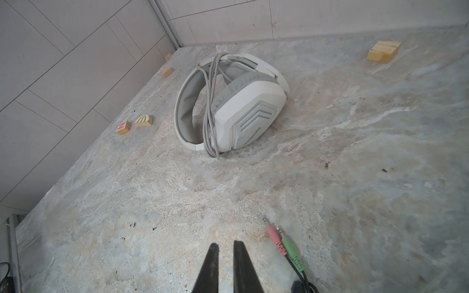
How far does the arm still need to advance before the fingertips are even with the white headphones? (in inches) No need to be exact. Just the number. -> 6
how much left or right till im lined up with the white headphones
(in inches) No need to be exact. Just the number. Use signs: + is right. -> +1
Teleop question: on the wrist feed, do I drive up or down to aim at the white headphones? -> up
